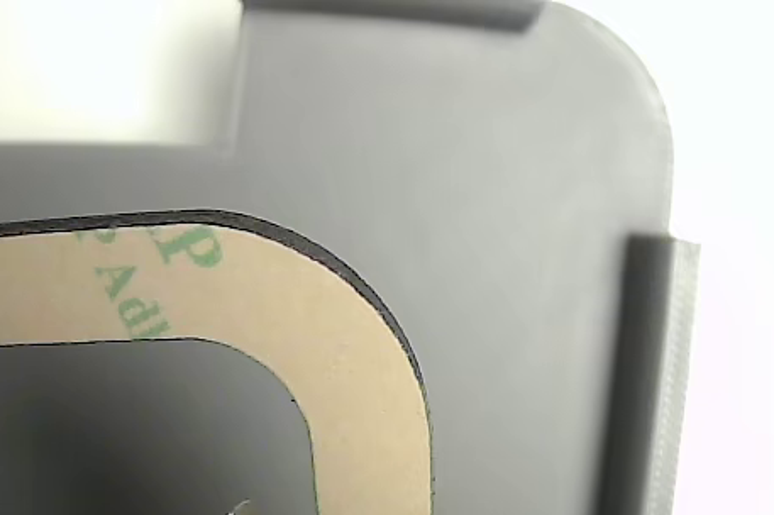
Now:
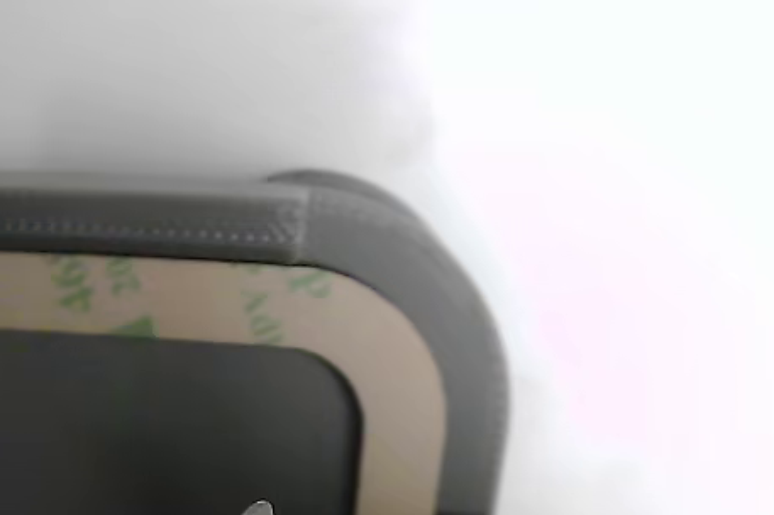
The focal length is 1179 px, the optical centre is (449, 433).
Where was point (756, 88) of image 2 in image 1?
out of view
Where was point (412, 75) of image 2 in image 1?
out of view
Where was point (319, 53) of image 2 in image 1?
out of view
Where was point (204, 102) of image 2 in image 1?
out of view
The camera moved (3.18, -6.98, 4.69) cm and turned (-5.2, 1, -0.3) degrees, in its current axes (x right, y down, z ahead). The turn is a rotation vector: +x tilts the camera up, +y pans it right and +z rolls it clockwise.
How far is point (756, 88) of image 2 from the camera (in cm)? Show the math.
Match in image 1: out of view, so can't triangulate
Depth ~ 20.8 cm
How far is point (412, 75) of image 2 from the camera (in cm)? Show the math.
Match in image 1: out of view, so can't triangulate
Depth ~ 20.1 cm
